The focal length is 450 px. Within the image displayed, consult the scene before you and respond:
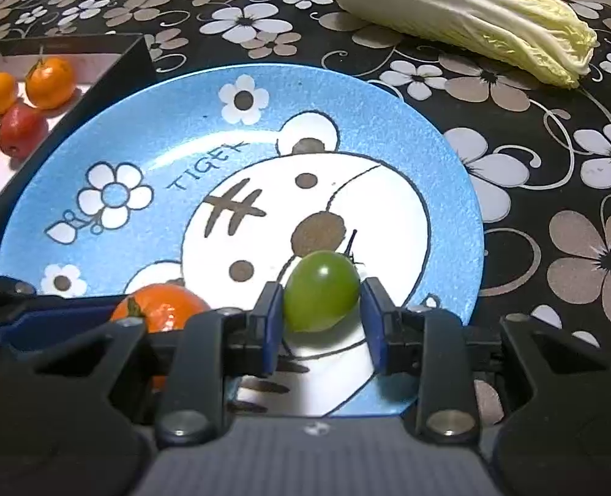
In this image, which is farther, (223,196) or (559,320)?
(223,196)

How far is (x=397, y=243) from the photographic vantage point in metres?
0.192

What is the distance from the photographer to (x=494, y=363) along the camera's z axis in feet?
0.287

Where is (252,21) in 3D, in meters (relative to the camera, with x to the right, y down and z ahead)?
(-0.044, -0.182, 0.335)

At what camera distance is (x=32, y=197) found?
190 mm

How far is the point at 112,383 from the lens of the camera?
0.067 meters

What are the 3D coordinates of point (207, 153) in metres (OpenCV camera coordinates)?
(-0.053, -0.050, 0.236)

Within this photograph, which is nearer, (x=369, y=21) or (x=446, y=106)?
(x=446, y=106)

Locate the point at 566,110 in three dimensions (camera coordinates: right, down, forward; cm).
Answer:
(17.1, -8.5, 25.2)

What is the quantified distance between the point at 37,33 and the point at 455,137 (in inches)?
16.67

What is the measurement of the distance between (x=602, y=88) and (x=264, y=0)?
293 millimetres

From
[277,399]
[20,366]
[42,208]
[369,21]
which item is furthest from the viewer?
[369,21]

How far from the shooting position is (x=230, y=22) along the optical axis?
335 mm

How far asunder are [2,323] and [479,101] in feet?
0.904

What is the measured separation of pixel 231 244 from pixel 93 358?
0.408 feet

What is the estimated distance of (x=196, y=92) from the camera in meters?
0.235

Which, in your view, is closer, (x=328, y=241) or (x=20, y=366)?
(x=20, y=366)

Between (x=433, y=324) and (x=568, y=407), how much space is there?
0.041 m

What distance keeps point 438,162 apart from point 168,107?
0.146 m

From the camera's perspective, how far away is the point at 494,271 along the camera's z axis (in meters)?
0.192

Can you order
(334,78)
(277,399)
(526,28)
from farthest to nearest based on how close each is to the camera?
1. (526,28)
2. (334,78)
3. (277,399)

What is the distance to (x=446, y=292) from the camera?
0.158 metres

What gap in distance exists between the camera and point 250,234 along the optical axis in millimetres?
206
